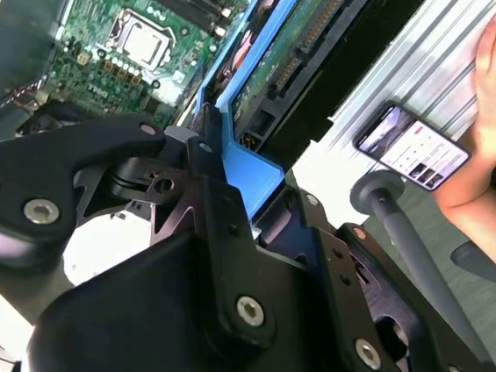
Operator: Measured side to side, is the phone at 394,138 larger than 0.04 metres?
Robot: Yes
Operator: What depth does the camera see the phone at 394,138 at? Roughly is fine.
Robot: 0.48 metres
